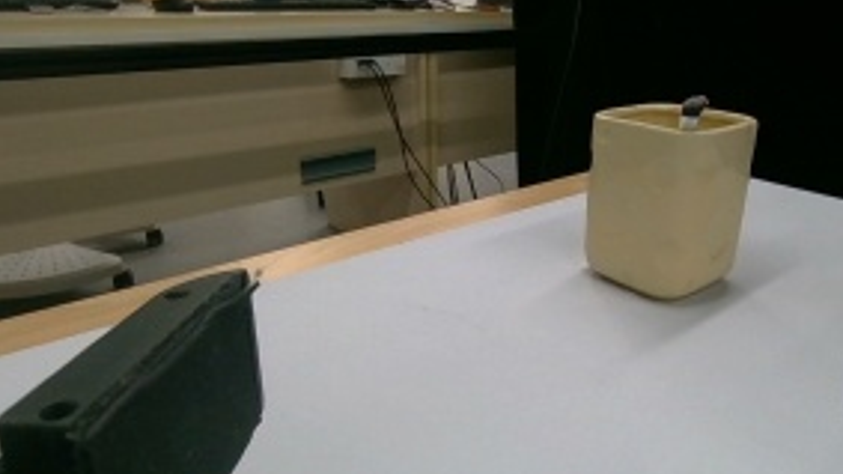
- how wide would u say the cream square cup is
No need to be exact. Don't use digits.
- Ten centimetres
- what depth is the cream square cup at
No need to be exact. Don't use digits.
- Thirty-seven centimetres
